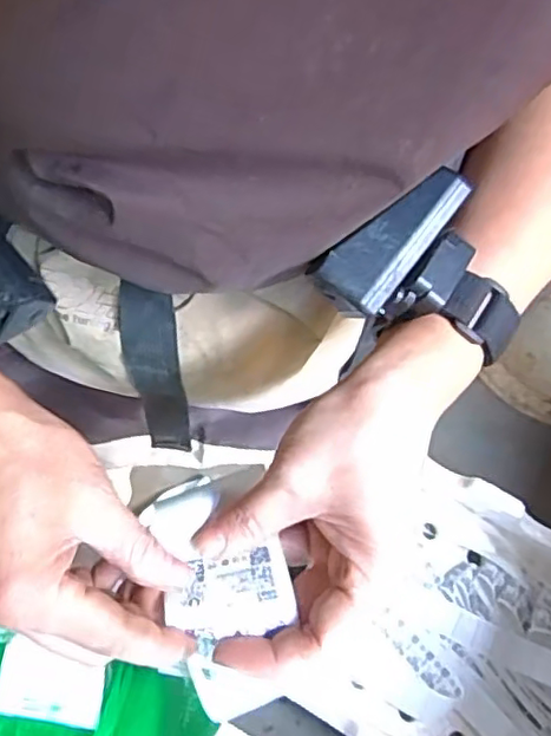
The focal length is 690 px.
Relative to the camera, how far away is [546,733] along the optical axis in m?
1.170

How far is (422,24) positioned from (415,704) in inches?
46.17

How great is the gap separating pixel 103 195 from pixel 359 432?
0.451 feet

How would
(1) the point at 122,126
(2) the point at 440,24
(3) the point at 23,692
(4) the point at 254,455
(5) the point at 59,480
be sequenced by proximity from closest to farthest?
(2) the point at 440,24 < (1) the point at 122,126 < (5) the point at 59,480 < (3) the point at 23,692 < (4) the point at 254,455

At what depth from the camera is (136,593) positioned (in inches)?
11.66

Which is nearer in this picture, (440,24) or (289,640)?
(440,24)

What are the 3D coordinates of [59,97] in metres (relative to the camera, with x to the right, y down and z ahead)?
(-0.072, -0.090, 0.218)

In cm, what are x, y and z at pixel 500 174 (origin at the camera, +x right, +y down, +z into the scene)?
(9.8, -8.7, 31.3)

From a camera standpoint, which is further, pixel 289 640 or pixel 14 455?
pixel 289 640

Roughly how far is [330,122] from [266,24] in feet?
0.135

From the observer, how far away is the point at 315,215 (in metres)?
0.261

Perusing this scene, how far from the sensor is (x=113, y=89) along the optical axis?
214mm

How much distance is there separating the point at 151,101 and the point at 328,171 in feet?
0.223

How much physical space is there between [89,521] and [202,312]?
0.477ft

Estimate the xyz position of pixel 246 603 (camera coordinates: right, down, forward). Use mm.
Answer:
(-13, 94, 286)

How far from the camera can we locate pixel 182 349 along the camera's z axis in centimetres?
38.7

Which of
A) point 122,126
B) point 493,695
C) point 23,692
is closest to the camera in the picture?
point 122,126

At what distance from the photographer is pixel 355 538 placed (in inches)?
10.75

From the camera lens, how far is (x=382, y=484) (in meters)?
0.280

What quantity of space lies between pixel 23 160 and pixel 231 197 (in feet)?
0.287

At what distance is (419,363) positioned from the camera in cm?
29.1

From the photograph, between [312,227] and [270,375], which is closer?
[312,227]

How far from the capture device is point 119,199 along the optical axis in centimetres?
26.2
